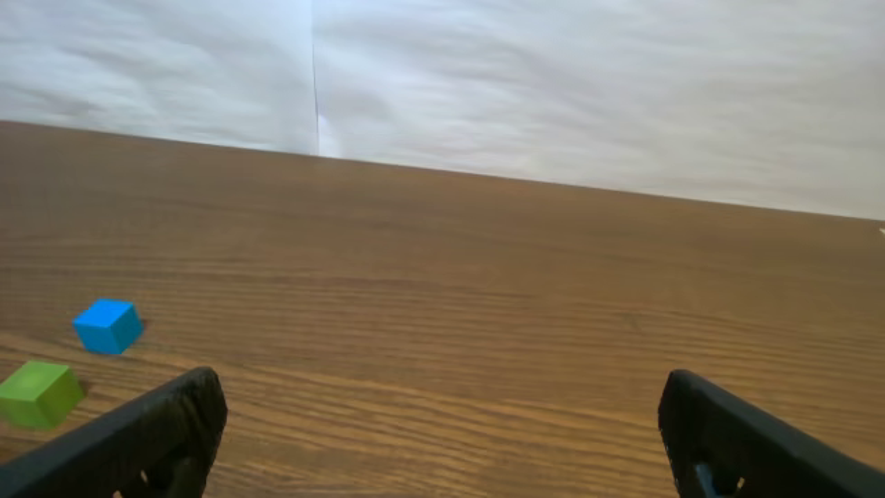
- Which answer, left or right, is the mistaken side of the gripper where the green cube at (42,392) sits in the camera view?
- right
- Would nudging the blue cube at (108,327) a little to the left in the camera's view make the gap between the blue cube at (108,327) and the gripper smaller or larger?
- larger
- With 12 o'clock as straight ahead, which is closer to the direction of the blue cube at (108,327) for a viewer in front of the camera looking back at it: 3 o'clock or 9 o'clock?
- 3 o'clock
